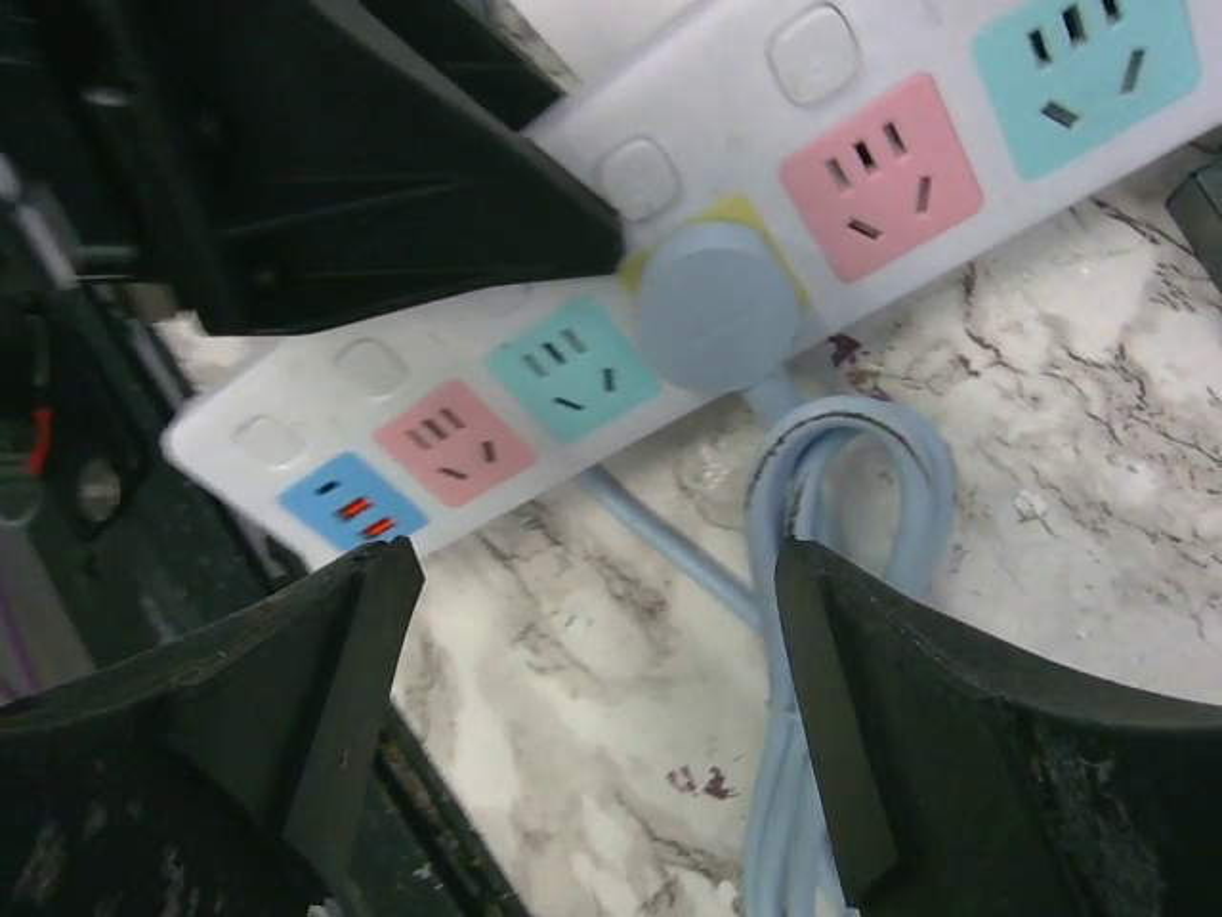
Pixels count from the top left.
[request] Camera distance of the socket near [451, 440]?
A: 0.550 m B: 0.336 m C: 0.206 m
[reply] C
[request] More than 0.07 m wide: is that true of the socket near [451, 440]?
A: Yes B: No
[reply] B
